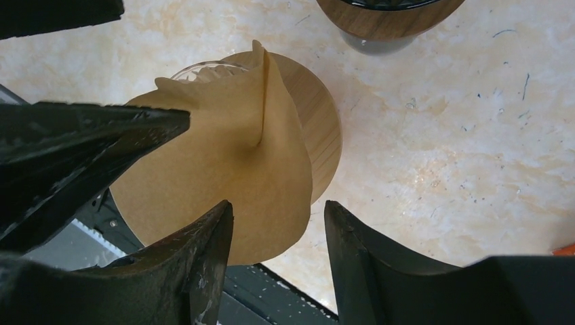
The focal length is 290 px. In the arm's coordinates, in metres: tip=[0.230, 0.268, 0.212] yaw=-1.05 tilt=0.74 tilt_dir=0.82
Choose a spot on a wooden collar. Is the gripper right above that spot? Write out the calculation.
Wooden collar: pixel (324, 133)
Spot straight below the gripper: (327, 155)
Gap right in the image ≈ 0.016 m
Gap up in the image ≈ 0.034 m
Image right, in the arm's axes = (cos(yaw), sin(yaw)) = (cos(-1.05), sin(-1.05)) = (0.498, -0.867)
Image up, in the arm's axes = (-sin(yaw), cos(yaw)) = (0.867, 0.498)
Move = gap right × image right + gap up × image up = 0.016 × (0.498, -0.867) + 0.034 × (0.867, 0.498) = (0.037, 0.003) m
New position = tip + move = (0.230, 0.268) + (0.037, 0.003) = (0.267, 0.271) m
Distance to move = √(0.037² + 0.003²) = 0.037 m
Lined up (within 0.02 m)? 0.037 ≥ 0.02, so no
